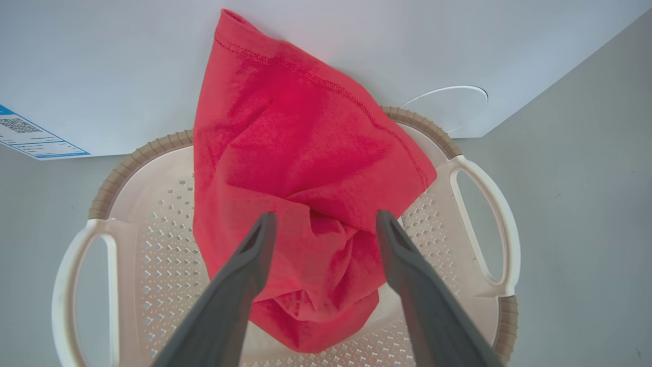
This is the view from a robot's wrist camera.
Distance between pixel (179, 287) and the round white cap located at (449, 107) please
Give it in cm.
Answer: 34.0 centimeters.
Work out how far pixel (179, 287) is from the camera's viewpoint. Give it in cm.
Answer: 23.8 centimeters.
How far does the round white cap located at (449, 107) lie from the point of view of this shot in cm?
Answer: 27.7 centimeters.
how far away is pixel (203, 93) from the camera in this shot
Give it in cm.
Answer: 17.3 centimeters.
